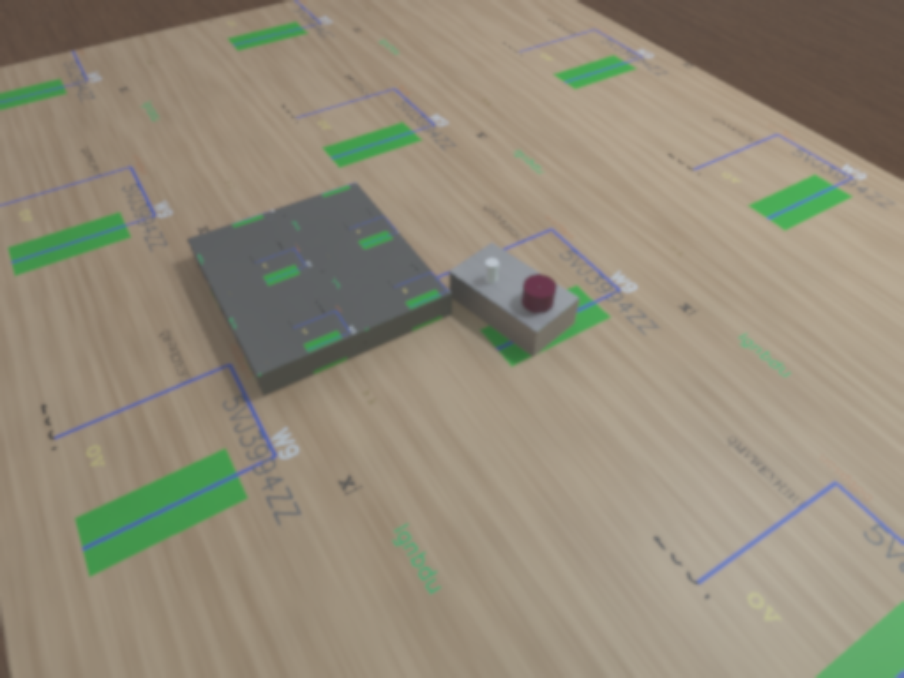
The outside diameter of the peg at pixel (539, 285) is 2.1 centimeters.
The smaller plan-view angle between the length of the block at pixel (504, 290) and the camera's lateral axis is 46°.
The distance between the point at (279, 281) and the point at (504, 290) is 14.7 centimeters.
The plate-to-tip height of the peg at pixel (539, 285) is 1.4 centimeters.
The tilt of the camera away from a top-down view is 41°.
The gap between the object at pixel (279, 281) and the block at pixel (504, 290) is 0.8 centimeters.
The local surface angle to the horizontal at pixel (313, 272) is 0°.
